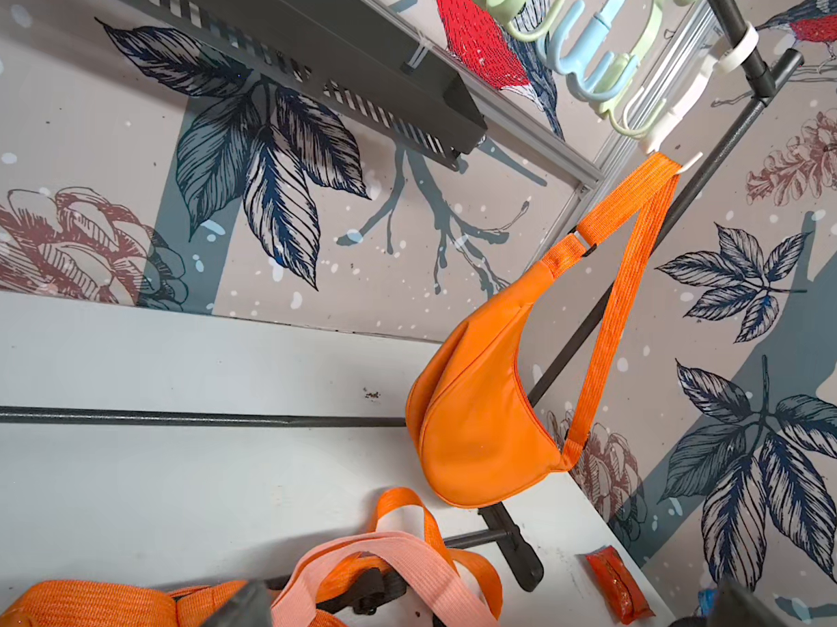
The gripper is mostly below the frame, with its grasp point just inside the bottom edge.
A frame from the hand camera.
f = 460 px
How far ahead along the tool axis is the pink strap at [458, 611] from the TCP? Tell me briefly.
8.0 inches forward.
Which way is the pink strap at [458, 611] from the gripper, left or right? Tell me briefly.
Left, judging by the image.
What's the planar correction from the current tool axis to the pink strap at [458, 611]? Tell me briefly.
Move 1.0 inches left and 11.9 inches down.
